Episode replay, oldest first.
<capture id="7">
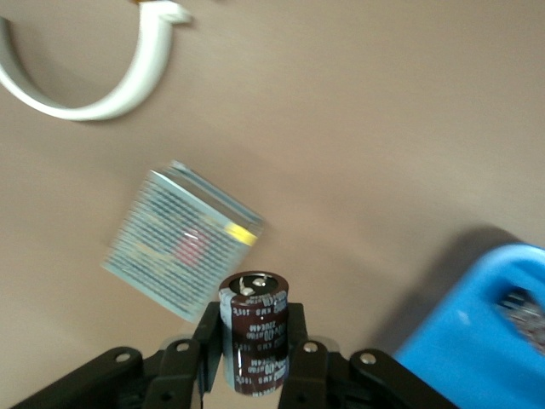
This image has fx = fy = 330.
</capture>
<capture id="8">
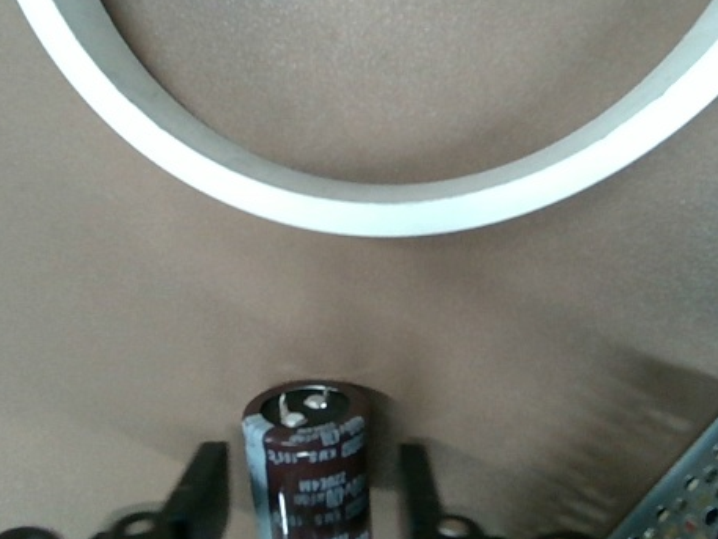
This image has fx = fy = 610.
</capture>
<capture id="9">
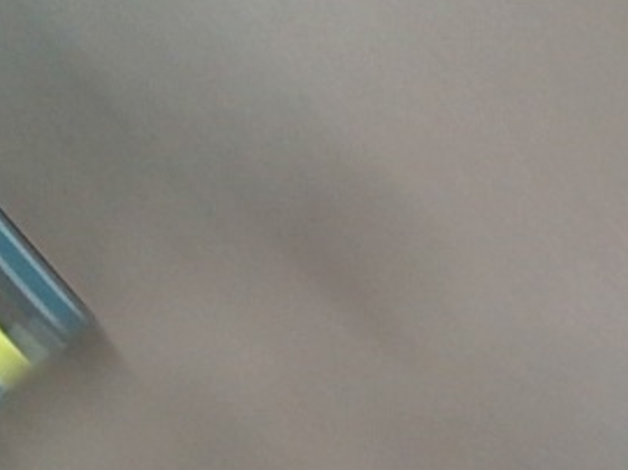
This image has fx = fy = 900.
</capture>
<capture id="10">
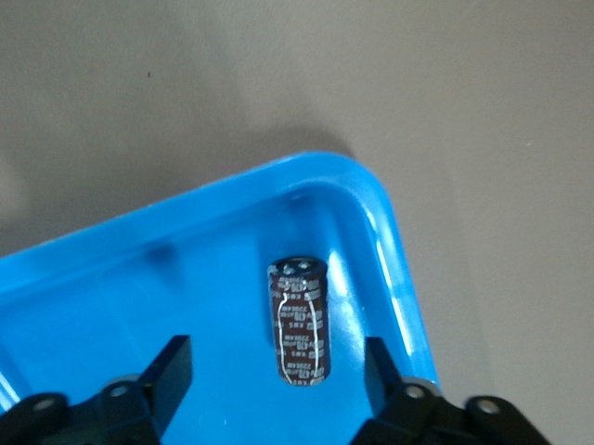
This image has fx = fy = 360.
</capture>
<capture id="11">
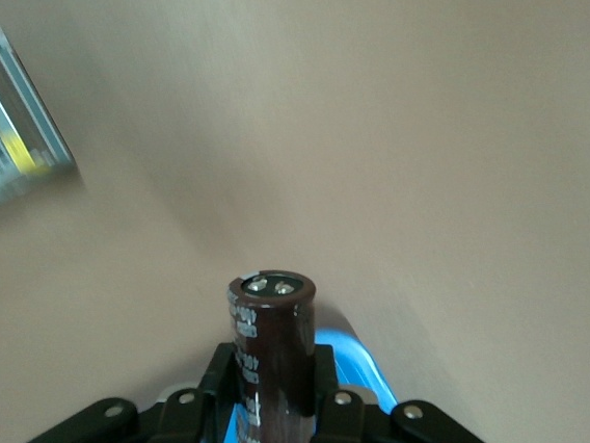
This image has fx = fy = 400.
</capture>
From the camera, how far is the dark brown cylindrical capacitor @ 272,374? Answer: 13.2 centimetres.
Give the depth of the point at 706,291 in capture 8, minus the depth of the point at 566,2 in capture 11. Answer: -13.4 centimetres.
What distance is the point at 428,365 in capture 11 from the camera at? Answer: 28.9 centimetres.
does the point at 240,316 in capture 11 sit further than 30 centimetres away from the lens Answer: No.
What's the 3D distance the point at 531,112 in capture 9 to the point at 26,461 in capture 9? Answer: 18.4 centimetres.
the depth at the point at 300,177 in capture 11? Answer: 27.9 centimetres.
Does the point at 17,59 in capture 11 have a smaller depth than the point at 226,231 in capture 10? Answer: No.
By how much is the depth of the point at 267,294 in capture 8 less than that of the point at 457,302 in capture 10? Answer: 5.7 centimetres.
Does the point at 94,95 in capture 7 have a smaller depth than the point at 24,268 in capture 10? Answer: No.
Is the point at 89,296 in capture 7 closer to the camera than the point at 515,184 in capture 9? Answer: No.
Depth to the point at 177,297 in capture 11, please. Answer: 28.3 centimetres.
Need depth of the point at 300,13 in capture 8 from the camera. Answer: 13.4 centimetres.
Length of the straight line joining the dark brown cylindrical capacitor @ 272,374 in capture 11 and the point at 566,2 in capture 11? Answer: 31.1 centimetres.
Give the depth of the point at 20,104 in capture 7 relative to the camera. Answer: 31.5 centimetres.
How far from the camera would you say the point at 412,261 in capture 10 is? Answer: 20.1 centimetres.
